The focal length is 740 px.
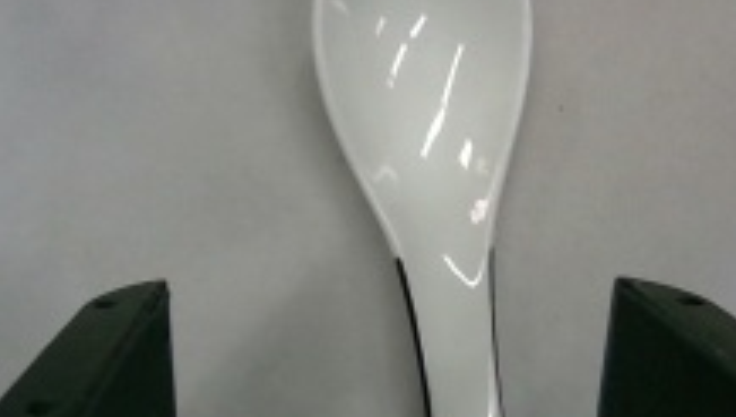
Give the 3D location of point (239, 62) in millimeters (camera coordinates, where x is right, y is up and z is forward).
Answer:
(-27, 30, 153)

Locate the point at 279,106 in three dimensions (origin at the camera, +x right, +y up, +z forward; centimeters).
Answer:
(-1.8, 2.1, 15.3)

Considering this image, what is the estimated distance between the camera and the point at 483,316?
0.473 ft

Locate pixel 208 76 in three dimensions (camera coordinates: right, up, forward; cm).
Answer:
(-3.3, 2.7, 15.2)

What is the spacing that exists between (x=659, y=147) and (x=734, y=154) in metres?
0.017

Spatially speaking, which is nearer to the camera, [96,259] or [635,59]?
[96,259]

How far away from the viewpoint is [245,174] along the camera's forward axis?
0.149m

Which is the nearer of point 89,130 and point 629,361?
point 629,361

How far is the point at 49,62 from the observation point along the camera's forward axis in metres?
0.147

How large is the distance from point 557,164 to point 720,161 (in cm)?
3.7

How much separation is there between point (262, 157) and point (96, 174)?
33 mm

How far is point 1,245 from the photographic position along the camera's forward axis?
13.9cm

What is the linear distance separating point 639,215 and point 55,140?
121 millimetres

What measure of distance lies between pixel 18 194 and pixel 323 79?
0.209ft

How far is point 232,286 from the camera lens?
14.4 centimetres

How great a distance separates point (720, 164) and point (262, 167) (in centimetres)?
9.9

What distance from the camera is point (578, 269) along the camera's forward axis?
156mm

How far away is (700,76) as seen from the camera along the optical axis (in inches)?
6.63

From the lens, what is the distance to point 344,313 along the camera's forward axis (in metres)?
0.147

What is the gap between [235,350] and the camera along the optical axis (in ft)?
0.466

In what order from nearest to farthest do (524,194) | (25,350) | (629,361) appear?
(629,361) → (25,350) → (524,194)

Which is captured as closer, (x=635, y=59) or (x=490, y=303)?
(x=490, y=303)

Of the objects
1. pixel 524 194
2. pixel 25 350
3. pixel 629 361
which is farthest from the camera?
pixel 524 194
